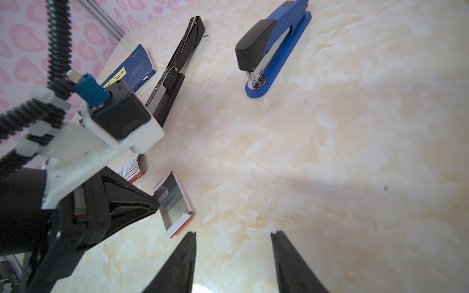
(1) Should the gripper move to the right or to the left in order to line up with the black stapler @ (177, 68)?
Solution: Left
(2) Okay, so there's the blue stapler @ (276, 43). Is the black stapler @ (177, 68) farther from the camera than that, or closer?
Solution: Farther
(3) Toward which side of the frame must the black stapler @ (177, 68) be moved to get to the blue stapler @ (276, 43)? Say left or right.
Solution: Right
